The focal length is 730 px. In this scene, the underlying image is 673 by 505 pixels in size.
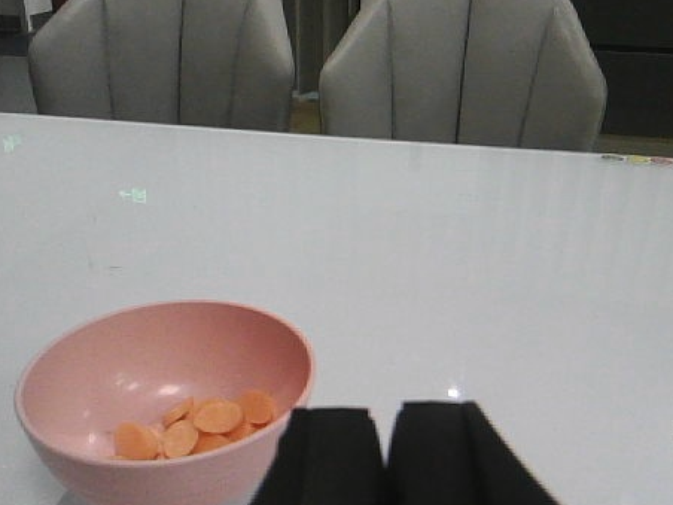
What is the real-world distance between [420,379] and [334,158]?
429 millimetres

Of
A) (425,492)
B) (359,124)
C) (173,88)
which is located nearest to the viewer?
(425,492)

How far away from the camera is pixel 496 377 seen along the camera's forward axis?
1.449ft

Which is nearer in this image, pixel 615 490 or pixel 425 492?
pixel 425 492

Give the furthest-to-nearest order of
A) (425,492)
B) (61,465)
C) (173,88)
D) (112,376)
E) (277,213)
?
(173,88), (277,213), (112,376), (61,465), (425,492)

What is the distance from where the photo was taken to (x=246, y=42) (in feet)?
4.18

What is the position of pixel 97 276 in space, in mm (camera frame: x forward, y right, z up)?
(565, -180, -18)

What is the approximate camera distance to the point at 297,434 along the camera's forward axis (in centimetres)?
10.8

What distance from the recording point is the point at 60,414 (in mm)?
354

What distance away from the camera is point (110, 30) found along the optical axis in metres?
1.32

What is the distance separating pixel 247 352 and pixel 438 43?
96.0 centimetres

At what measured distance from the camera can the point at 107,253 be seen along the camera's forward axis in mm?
600

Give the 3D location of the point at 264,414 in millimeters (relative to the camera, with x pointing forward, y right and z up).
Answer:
(378, -37, -84)

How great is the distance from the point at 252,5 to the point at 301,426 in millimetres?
1260

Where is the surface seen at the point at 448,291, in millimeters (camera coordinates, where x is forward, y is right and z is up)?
(543, 85, -29)

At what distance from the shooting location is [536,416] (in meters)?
0.41

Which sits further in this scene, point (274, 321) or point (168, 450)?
point (274, 321)

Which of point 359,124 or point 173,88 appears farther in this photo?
point 173,88

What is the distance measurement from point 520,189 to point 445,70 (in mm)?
567

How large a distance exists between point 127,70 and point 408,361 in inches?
41.51

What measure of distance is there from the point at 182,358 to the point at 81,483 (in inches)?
4.25

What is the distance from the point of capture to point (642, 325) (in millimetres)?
498

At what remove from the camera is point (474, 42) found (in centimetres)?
123.3
